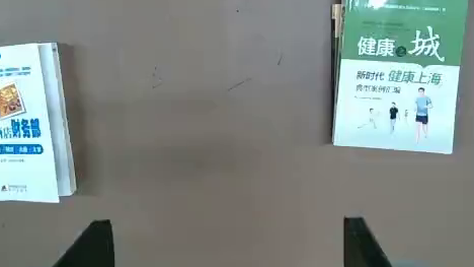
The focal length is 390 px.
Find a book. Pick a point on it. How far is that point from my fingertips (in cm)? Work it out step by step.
Where the fingertips would meet: at (232, 220), depth: about 15.6 cm
Book: at (7, 96), depth: about 57.8 cm
Ahead = object depth - fingertip depth = 57.8 - 15.6 = 42.2 cm
Right of the fingertips: about -35.6 cm
Down from the fingertips: about -3.4 cm
Total distance = sqrt(ahead^2 + right^2 + down^2) = sqrt(42.2^2 + (-35.6)^2 + (-3.4)^2) = 55.3 cm
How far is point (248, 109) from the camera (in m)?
0.611
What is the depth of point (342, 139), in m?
0.576
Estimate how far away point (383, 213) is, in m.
0.623
